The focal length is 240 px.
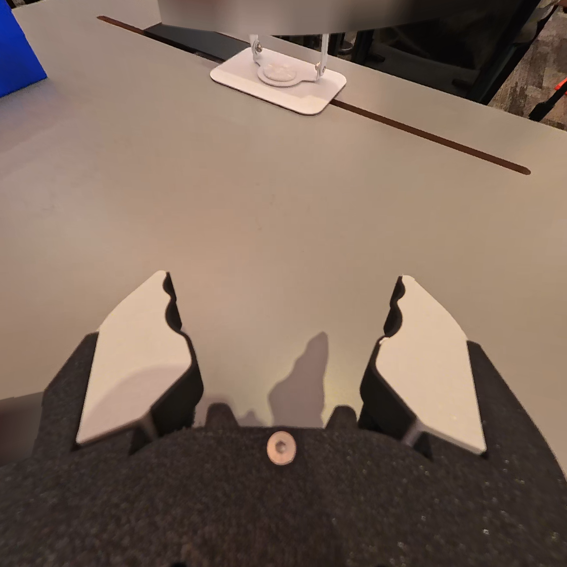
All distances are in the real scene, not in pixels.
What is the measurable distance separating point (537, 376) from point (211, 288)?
1.085ft

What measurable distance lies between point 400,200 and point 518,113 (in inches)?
103.33

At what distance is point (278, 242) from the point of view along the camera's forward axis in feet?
0.927

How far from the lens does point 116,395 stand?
6.2cm

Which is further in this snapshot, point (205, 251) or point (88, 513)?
point (205, 251)

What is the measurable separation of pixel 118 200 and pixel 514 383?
0.472m

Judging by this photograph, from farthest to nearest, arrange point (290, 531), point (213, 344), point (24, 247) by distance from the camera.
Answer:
point (24, 247), point (213, 344), point (290, 531)

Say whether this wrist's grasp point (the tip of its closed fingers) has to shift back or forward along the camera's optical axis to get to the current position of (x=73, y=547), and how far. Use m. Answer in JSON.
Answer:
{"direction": "back", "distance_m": 0.107}

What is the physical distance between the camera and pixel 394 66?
2.999ft

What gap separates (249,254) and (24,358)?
0.221 m

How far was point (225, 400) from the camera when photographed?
0.668 ft

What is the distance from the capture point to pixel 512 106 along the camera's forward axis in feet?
6.379

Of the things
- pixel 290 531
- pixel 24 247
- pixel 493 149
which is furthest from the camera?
pixel 493 149

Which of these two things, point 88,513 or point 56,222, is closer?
point 88,513

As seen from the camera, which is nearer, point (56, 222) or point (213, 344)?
point (213, 344)

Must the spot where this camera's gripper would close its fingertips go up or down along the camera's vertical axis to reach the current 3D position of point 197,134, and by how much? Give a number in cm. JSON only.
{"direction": "up", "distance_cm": 21.8}

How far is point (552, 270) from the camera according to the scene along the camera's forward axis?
28.8 centimetres

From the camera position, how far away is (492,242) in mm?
303

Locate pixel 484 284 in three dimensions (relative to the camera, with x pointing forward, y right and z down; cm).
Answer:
(27.3, 23.1, 0.1)

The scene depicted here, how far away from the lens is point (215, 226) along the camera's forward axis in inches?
11.31

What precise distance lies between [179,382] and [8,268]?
315mm

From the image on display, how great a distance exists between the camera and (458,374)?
2.74 inches

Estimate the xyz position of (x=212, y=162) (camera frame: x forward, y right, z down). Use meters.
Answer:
(0.338, -0.101, -0.172)

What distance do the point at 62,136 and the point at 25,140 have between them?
0.151ft

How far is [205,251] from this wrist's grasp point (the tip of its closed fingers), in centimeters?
15.7

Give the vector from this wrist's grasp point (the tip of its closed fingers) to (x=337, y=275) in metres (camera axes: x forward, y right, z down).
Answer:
(0.124, 0.060, 0.000)

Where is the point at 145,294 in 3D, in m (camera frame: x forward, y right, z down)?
(0.099, -0.058, 0.005)
